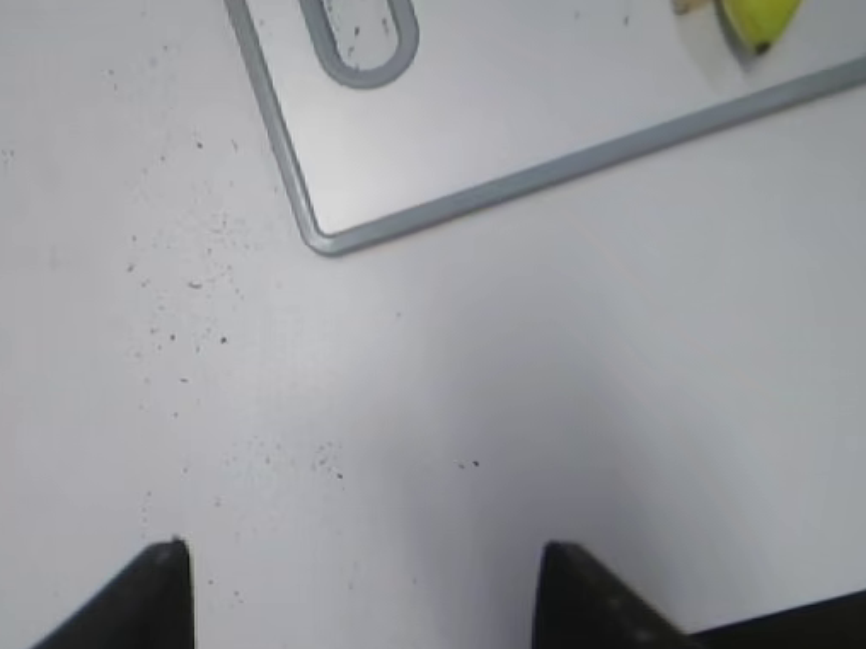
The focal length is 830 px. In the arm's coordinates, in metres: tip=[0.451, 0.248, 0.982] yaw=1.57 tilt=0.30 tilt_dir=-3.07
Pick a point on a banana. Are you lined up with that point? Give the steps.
Banana: at (757, 33)
Going straight down, the gripper lands at: (367, 430)
Error right in the image ≈ 0.132 m
Error up in the image ≈ 0.144 m
Image right, in the arm's axes = (cos(yaw), sin(yaw)) = (cos(1.57), sin(1.57)) = (0.001, 1.000)
Image up, in the arm's axes = (-sin(yaw), cos(yaw)) = (-1.000, 0.001)
Move = error right · image right + error up · image up = 0.132 · (0.001, 1.000) + 0.144 · (-1.000, 0.001) = (-0.144, 0.132) m
Goal = tip + move = (0.451, 0.248) + (-0.144, 0.132) = (0.307, 0.380) m
Distance to move = √((-0.144)² + 0.132²) = 0.195 m
Lined up (within 0.02 m)? 0.195 ≥ 0.02, so no
